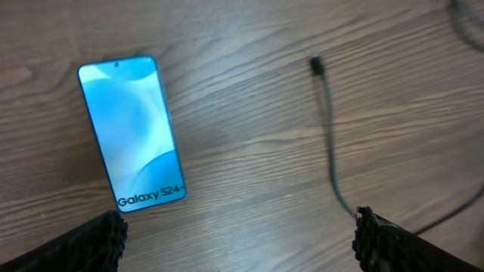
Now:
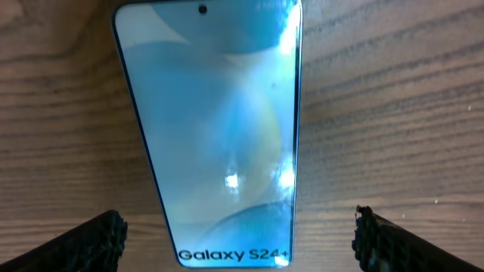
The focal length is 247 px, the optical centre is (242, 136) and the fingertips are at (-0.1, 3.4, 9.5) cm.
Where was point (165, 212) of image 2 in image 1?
[107, 173]
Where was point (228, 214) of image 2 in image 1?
[144, 165]
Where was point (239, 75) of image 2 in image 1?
[135, 89]
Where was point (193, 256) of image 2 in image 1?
[128, 201]
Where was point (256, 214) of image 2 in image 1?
[159, 161]
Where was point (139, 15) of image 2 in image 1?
[89, 69]
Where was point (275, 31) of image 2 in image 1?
[147, 69]
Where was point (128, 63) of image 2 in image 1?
[85, 92]
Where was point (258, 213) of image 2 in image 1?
[160, 160]
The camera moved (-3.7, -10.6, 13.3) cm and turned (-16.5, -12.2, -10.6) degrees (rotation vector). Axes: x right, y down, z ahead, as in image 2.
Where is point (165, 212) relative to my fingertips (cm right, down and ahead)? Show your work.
Match in image 1: (107, 173)
Lens distortion: small
Without the rotation = (107, 173) rotated by (16.5, 12.2, 10.6) degrees = (170, 82)
Parallax in y = 82 - 212 = -130 px
Pixels from centre = 82 - 136 = -54 px
Depth = (focal length × move down - pixels from centre × move ahead) / parallax = (247 × (-10.6) - (-54) × 13.3) / (-130) = (-2618.2 - (-718.2)) / (-130) = -1900 / (-130) = 14.6 cm
Right of the camera = (x - centre x) × depth / focal length = (165 - 242) × 14.6 / 247 = -4.6 cm
Down from the camera = (y - centre y) × depth / focal length = (212 - 136) × 14.6 / 247 = 4.5 cm
From the fingertips = (right, down, depth) - fingertips = (-4.6, 4.5, 14.6) - (-0.1, 3.4, 9.5) = (-4.5, 1.1, 5.1) cm
Would closing now pinch that exact spot? no
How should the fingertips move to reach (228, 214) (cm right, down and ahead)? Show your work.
Match in image 1: (144, 165)
Lens distortion: small
Without the rotation = (144, 165) rotated by (16.5, 12.2, 10.6) degrees = (203, 81)
Parallax in y = 81 - 214 = -133 px
Pixels from centre = 81 - 136 = -55 px
Depth = (focal length × move down - pixels from centre × move ahead) / parallax = (247 × (-10.6) - (-55) × 13.3) / (-133) = (-2618.2 - (-731.5)) / (-133) = -1886.7 / (-133) = 14.2 cm
Right of the camera = (x - centre x) × depth / focal length = (228 - 242) × 14.2 / 247 = -0.8 cm
Down from the camera = (y - centre y) × depth / focal length = (214 - 136) × 14.2 / 247 = 4.5 cm
From the fingertips = (right, down, depth) - fingertips = (-0.8, 4.5, 14.2) - (-0.1, 3.4, 9.5) = (-0.7, 1.1, 4.7) cm
Would closing now pinch that exact spot? no
